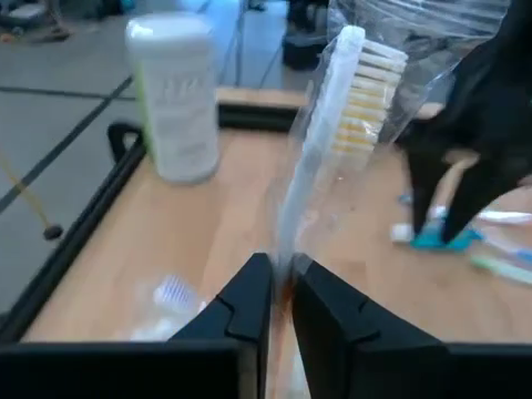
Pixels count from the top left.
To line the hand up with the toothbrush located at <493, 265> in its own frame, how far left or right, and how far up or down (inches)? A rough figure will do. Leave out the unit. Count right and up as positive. (11, -6)
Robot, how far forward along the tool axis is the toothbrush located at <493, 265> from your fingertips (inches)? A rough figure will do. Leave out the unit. 11
